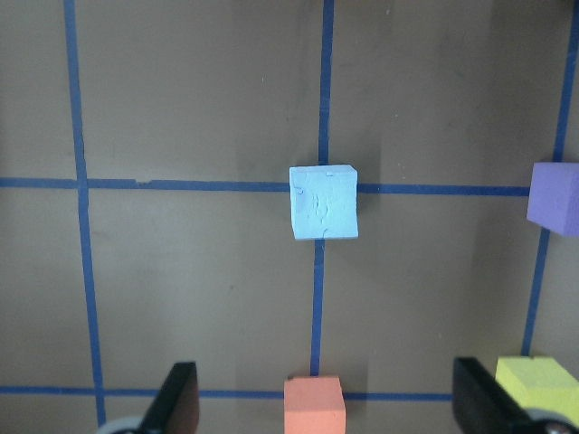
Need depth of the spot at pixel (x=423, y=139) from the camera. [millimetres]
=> 418mm
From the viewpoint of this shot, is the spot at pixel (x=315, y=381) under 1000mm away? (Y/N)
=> Y
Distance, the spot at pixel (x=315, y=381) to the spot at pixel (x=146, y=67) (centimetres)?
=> 36.9cm
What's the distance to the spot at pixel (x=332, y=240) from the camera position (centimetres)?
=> 44.1cm
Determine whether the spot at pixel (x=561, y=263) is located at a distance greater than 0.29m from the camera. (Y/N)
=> Y
